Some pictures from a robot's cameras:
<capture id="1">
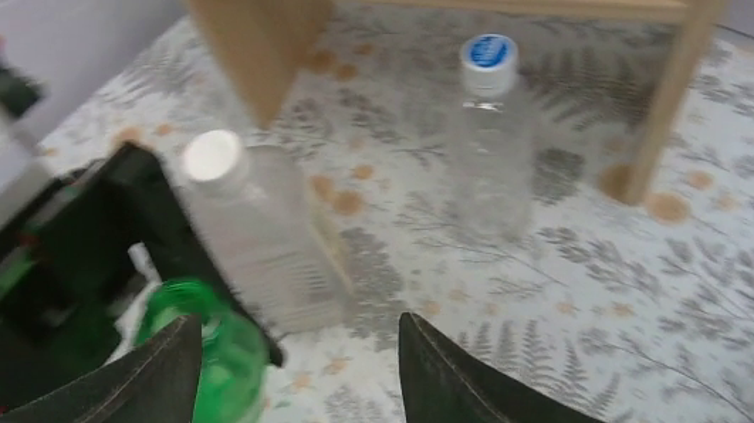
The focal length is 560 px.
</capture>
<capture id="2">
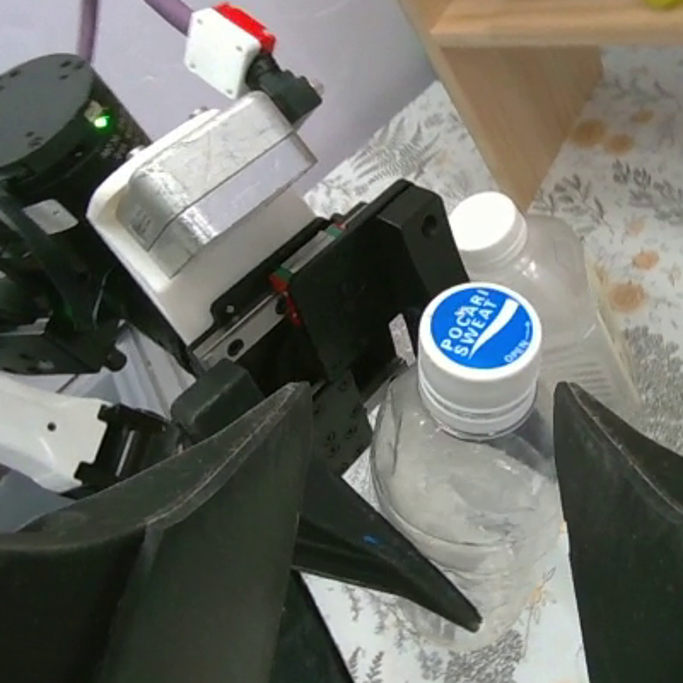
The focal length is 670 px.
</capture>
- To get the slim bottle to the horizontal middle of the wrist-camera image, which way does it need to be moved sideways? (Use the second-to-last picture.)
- left
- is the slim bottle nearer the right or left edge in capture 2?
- right
